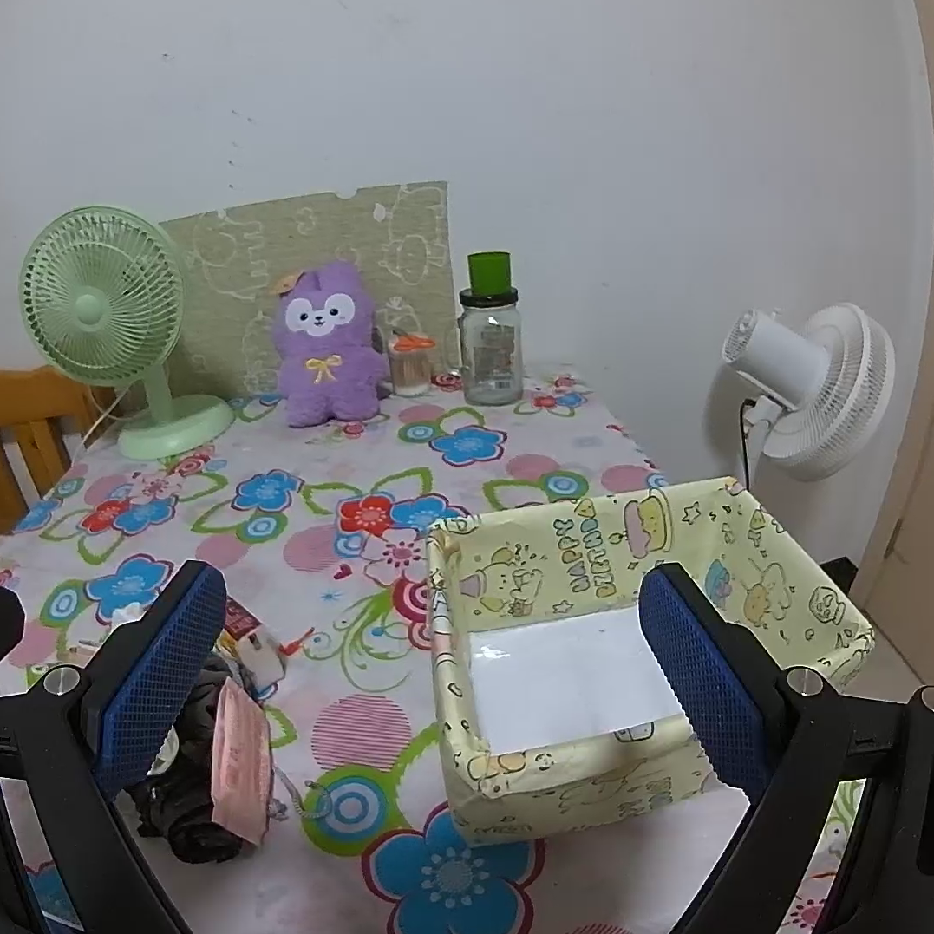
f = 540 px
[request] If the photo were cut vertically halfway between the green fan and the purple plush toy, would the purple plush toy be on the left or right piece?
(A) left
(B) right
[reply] (B) right
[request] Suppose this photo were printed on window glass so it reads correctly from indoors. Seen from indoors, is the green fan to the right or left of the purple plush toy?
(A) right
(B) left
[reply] (B) left
